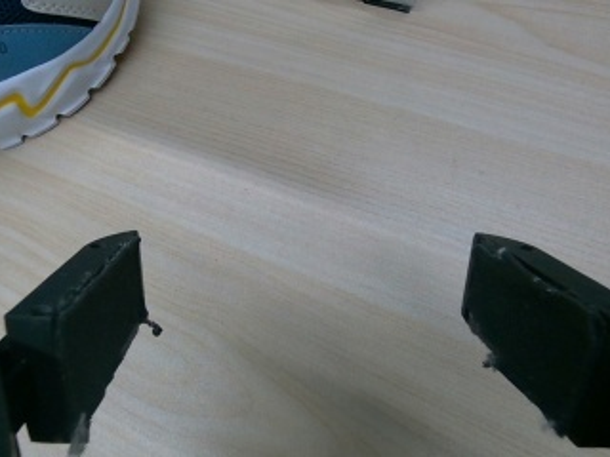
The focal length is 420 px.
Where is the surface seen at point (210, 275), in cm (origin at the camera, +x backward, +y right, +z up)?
(-15.0, -3.5, -1.7)

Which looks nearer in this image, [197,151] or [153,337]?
[153,337]

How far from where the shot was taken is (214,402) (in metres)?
0.133

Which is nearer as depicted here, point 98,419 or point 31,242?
point 98,419

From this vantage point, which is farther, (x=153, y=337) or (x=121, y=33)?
(x=121, y=33)

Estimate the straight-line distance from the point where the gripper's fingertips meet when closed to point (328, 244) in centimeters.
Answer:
4.2

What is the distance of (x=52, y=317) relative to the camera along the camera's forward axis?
59 mm

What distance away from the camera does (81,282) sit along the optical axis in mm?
68

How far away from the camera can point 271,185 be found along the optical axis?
16.4 centimetres

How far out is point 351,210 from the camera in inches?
6.24

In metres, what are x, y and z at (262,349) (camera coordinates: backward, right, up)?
(-0.139, -0.015, -0.041)

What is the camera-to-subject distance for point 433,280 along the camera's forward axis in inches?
5.78

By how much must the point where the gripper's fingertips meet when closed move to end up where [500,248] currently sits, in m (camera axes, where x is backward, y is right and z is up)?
(0.025, 0.041, 0.002)

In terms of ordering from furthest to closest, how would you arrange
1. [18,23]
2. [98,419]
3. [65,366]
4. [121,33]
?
1. [121,33]
2. [18,23]
3. [98,419]
4. [65,366]

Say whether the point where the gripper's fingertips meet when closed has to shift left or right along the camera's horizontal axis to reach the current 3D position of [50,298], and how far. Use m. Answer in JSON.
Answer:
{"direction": "left", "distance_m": 0.039}

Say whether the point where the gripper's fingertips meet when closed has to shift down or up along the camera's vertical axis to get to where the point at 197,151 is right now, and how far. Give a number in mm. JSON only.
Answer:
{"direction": "up", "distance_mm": 39}

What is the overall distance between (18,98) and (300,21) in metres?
0.131

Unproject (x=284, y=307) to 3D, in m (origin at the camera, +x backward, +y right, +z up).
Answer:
(-0.145, -0.007, -0.028)

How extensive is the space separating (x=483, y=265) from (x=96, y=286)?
0.252 ft

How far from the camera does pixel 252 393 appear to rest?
13.4cm

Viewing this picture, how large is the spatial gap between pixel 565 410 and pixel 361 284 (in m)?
0.079

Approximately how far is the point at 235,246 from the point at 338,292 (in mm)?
41

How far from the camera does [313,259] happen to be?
151mm

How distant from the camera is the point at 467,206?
0.157m

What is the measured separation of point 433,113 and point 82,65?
0.152 m

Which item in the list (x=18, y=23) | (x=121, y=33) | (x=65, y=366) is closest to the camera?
(x=65, y=366)

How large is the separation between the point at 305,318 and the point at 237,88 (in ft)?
0.352
